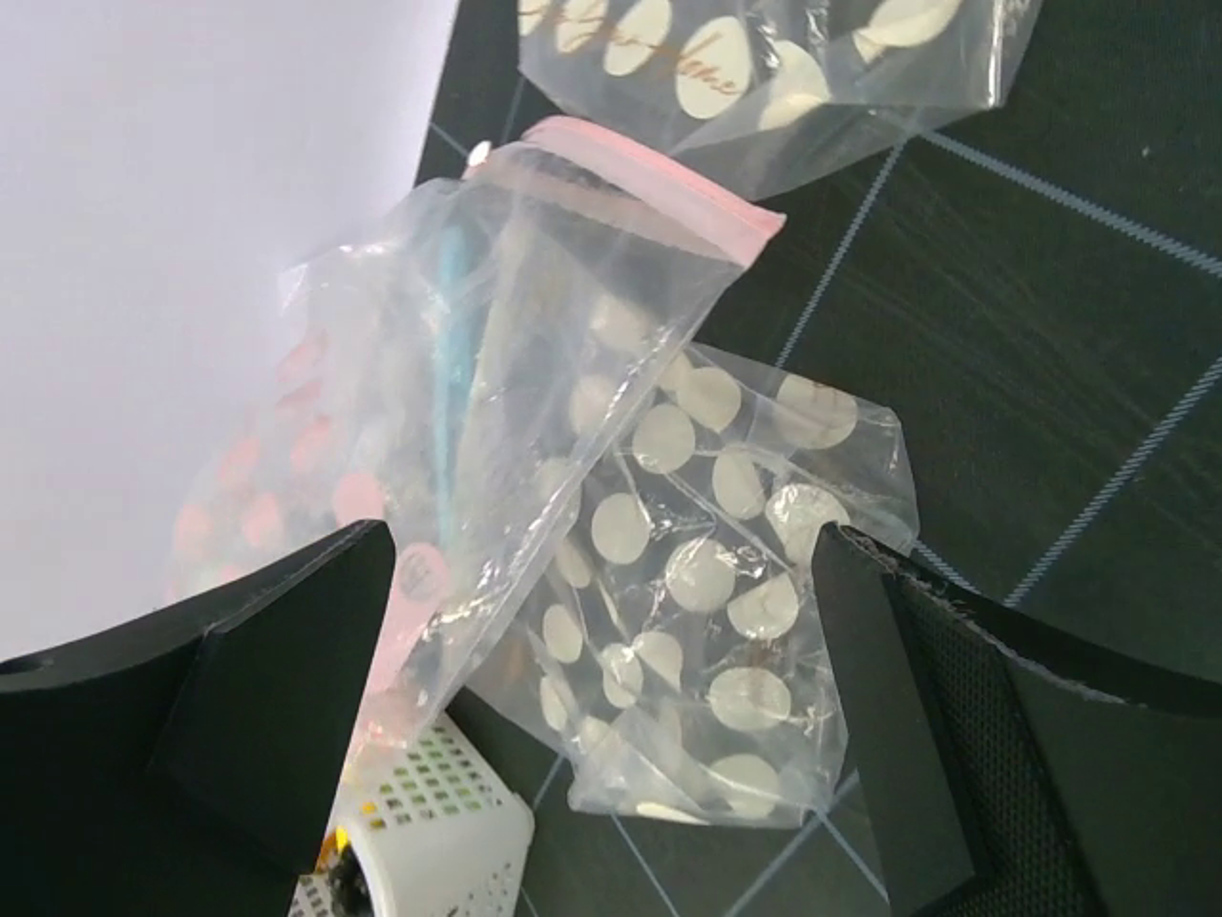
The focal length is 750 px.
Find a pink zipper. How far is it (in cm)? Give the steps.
Pixel: (711, 211)
Edges: (642, 201), (665, 157)
Span in pixels = sqrt((665 - 642)^2 + (201 - 157)^2) = 50 px
Real span ≈ 1.5 cm
Depth = focal length * real span / span in pixels = 750 * 1.5 / 50 = 22.5 cm
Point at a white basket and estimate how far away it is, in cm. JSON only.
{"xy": [440, 831], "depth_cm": 35.2}
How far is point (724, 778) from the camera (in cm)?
28.8
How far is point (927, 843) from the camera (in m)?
0.098
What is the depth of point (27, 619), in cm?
53.9
